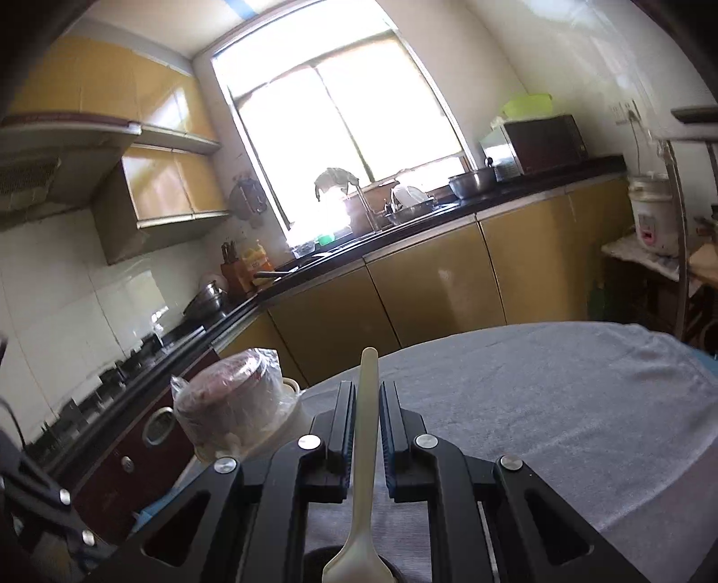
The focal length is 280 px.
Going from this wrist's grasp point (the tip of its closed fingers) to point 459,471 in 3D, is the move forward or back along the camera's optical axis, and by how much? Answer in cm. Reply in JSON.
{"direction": "back", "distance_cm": 6.3}

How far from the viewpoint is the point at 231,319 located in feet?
2.67

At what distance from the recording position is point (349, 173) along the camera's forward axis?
3.940 ft

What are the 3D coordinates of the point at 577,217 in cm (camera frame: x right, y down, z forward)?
(82.6, -38.2, 78.1)

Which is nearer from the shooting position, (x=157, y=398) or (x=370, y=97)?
(x=157, y=398)

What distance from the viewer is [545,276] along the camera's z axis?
2.894 feet

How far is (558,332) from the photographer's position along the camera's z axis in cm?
33.8

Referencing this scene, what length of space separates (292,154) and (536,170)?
4.238ft

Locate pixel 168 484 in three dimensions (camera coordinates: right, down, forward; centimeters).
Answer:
(-39.6, 34.2, 37.6)

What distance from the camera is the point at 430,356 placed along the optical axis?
0.45 metres

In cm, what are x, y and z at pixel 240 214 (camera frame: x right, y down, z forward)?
(-72.7, -60.2, 143.4)

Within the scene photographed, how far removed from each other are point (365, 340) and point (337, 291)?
0.700 ft

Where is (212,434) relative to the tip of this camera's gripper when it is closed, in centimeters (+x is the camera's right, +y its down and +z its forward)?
(-17.4, 9.8, 13.0)

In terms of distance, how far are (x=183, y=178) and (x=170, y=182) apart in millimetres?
122

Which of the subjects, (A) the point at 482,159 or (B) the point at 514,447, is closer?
(B) the point at 514,447

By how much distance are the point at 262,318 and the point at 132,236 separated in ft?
2.20

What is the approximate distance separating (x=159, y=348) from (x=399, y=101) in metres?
1.67

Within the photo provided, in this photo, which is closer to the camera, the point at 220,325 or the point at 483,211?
the point at 220,325

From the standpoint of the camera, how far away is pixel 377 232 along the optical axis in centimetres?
113.2

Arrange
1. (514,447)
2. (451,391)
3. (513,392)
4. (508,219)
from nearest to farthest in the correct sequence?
(514,447) < (513,392) < (451,391) < (508,219)

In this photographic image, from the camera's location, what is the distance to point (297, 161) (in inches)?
54.87

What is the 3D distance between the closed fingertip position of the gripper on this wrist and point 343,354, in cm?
94.8

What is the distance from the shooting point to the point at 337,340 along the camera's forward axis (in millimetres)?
1048

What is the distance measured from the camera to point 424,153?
4.351 feet

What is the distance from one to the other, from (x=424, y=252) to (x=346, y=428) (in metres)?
0.88

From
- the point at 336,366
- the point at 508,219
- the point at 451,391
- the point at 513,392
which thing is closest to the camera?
the point at 513,392

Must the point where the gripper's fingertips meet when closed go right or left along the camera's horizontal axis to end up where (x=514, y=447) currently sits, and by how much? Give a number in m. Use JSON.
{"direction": "right", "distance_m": 0.149}
